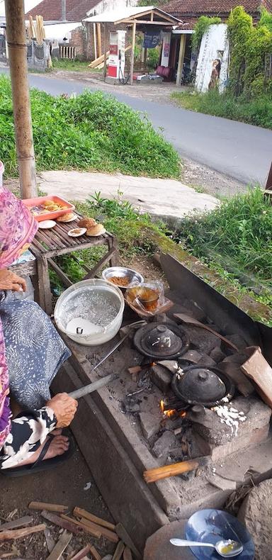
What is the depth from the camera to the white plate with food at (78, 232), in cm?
328.1
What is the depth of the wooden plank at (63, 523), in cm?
219.1
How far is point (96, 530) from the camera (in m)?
2.16
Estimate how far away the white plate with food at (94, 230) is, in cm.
327.5
